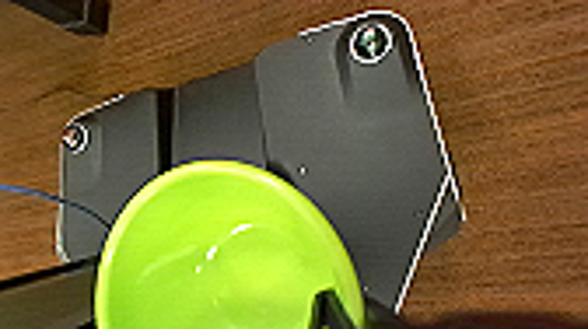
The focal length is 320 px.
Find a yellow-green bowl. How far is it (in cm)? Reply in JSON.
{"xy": [222, 257], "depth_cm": 17.0}
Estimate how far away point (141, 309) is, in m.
0.149
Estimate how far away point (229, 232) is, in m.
0.172
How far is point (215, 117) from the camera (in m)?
0.554
